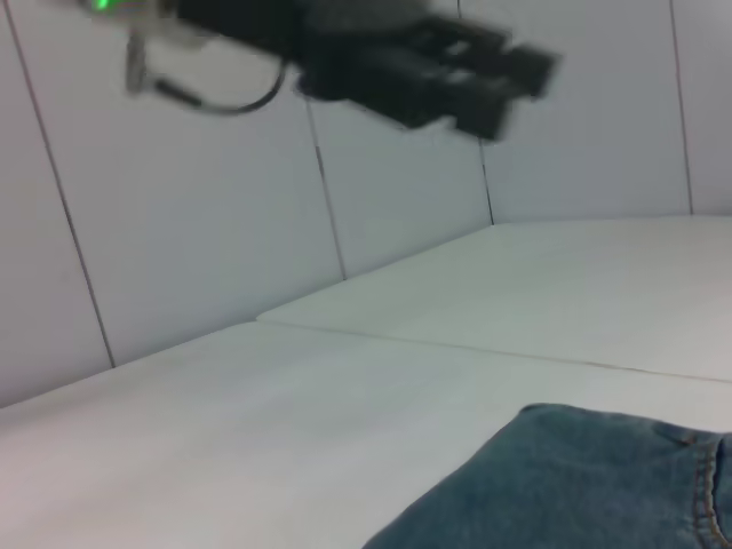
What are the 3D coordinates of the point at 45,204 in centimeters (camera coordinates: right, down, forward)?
(-38.5, -8.5, 82.0)

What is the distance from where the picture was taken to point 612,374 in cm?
56.3

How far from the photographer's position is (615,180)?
1.15m

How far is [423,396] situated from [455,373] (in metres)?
0.05

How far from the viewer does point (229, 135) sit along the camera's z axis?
97.0 centimetres

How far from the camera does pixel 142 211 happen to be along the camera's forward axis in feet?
2.94

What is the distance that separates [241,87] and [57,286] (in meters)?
0.37

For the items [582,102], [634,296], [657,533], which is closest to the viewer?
[657,533]

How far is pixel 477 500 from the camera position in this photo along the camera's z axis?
0.39 meters

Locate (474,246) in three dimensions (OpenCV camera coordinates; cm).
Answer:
(17.4, -5.2, 119.1)

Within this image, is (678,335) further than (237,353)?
No

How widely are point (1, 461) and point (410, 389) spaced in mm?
379

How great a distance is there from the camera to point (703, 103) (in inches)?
39.98

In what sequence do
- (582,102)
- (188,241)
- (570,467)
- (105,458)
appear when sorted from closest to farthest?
(570,467), (105,458), (188,241), (582,102)

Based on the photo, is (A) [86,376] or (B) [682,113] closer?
(A) [86,376]

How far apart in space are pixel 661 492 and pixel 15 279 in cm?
71.9

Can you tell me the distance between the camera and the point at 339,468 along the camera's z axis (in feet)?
1.62

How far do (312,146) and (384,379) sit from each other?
515 mm

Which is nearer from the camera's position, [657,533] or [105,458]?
[657,533]

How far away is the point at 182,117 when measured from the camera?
0.93 metres

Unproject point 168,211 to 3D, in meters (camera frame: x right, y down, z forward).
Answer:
(-0.270, -0.087, 0.919)

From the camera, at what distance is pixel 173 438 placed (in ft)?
2.01

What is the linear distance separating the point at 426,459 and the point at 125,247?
0.56m
